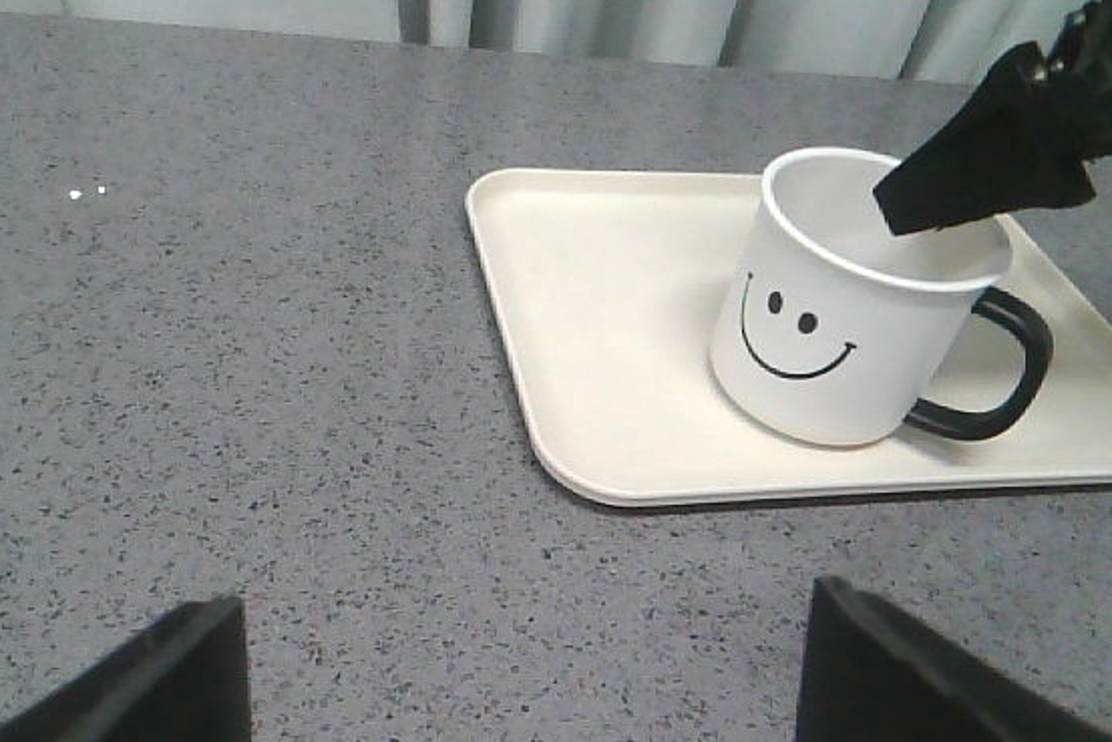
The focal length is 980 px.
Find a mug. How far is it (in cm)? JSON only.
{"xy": [843, 312], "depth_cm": 34.9}
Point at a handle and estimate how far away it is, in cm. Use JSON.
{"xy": [996, 304], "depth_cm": 35.5}
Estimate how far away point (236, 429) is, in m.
0.36
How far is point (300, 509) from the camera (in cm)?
33.8
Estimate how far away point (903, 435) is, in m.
0.41
